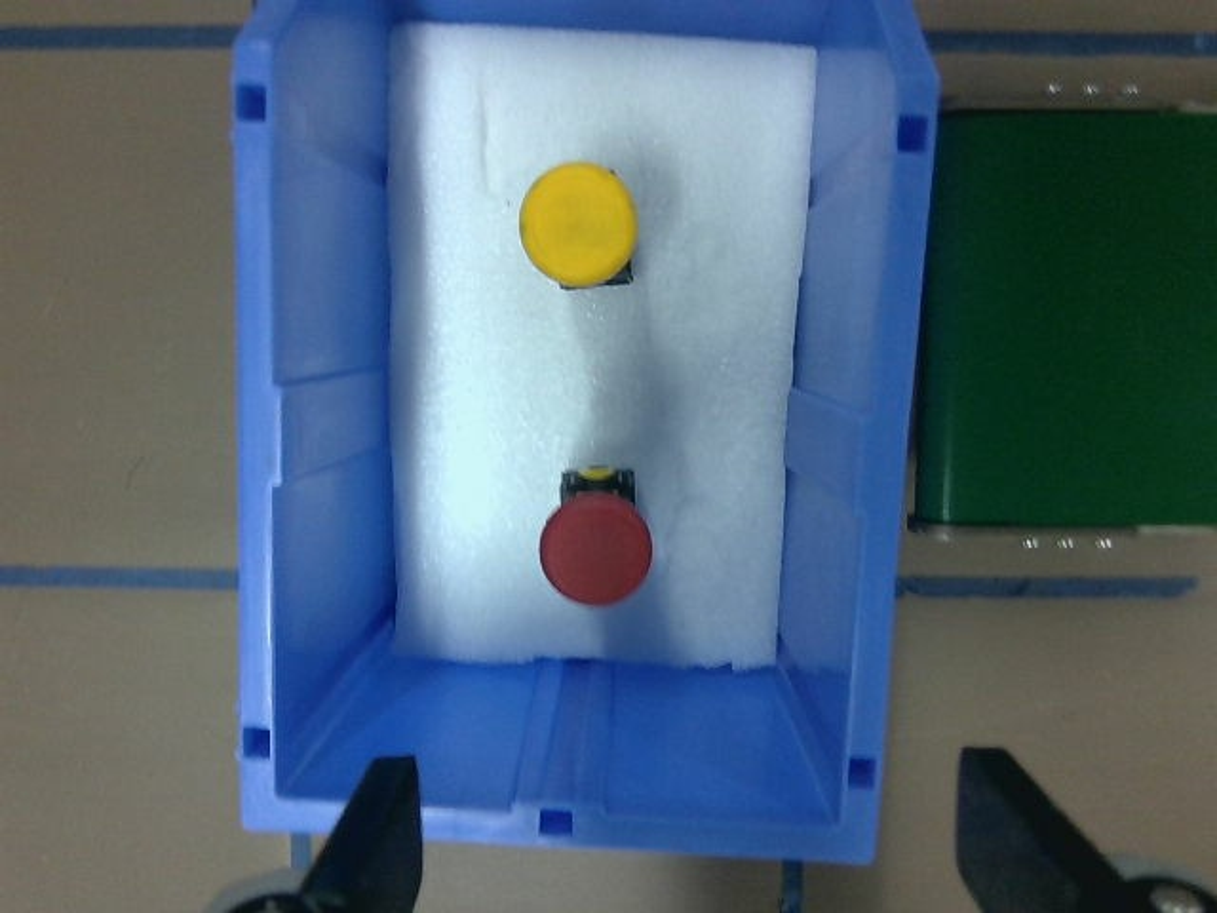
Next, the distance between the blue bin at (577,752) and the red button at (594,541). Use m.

0.079 meters.

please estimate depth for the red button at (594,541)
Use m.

0.296 meters.

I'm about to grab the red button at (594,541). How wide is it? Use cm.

3.7 centimeters.

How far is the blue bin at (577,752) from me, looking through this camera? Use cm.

31.3 centimeters.

